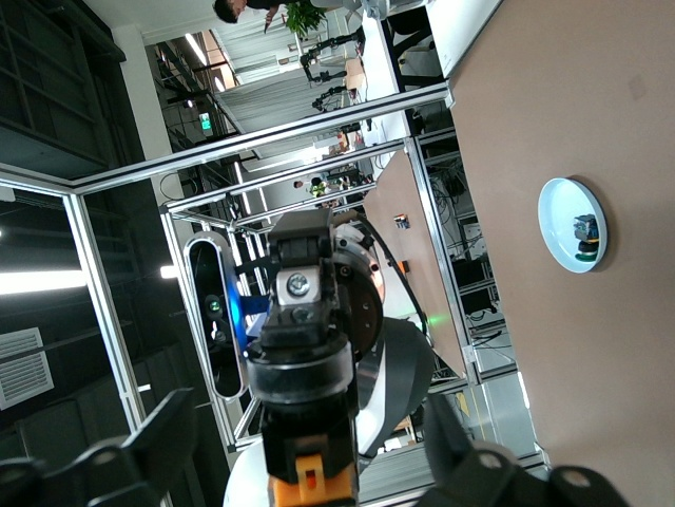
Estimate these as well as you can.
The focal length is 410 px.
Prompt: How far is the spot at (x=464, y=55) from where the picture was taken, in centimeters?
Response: 104.6 cm

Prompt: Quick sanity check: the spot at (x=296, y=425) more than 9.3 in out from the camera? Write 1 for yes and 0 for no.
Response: 0

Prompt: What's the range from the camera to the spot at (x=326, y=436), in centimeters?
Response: 12.9 cm

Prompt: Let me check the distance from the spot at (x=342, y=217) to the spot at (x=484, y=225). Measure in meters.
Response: 0.977 m

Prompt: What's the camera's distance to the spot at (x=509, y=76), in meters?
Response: 0.856 m

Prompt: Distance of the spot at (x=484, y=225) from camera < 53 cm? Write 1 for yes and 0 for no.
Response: 0

